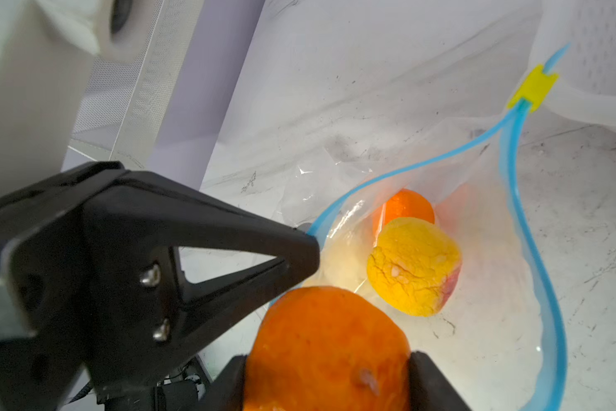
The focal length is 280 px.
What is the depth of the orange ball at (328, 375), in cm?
8.5
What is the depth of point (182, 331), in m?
0.106
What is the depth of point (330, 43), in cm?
43.8
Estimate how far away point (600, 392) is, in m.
0.190
